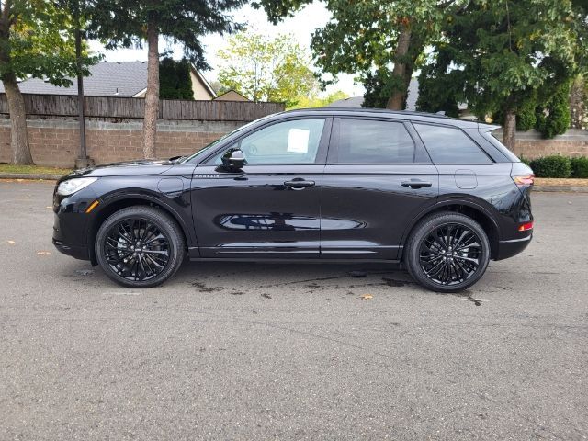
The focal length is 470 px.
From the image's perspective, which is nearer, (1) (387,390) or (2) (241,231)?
(1) (387,390)

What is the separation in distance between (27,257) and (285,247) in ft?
10.9

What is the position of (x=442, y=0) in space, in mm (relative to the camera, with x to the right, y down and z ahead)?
(4442, -6587, 13945)

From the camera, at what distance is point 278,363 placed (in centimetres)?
314

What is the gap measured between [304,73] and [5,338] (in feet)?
144

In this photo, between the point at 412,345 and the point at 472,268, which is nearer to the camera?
the point at 412,345

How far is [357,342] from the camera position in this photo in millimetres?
3480

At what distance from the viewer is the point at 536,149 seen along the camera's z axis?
18.4 meters

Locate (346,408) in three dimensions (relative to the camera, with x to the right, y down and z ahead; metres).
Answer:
(0.30, 1.06, 2.64)

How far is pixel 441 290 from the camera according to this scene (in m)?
4.62

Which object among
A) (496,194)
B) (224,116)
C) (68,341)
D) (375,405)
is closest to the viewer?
(375,405)

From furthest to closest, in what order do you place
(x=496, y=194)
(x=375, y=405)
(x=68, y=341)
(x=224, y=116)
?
(x=224, y=116)
(x=496, y=194)
(x=68, y=341)
(x=375, y=405)

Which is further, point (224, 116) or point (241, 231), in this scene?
point (224, 116)

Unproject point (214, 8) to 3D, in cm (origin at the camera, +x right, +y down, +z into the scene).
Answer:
(-267, -712, 1566)

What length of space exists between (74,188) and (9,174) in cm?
1169

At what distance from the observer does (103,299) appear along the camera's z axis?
4.27 metres

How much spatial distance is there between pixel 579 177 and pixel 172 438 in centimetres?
1878

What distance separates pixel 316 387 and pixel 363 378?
322 mm

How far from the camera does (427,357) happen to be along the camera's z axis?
325 cm

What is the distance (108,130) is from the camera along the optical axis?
58.9ft

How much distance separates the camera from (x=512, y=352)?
3.37 metres

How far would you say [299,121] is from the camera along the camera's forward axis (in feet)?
15.1

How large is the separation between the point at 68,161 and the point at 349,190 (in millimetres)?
16561
